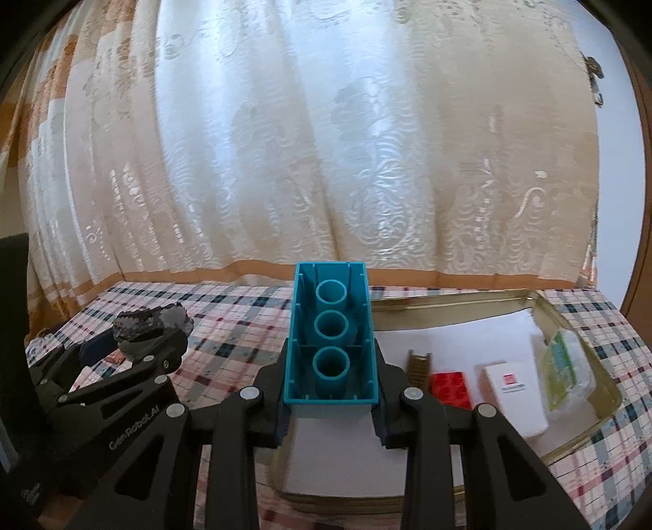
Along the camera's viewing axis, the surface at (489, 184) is 0.265 metres out.
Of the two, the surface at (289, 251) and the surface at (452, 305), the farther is the surface at (289, 251).
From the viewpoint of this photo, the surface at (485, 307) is 0.259 metres away.
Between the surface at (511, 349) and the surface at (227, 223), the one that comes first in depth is the surface at (511, 349).
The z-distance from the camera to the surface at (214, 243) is 0.405 metres.
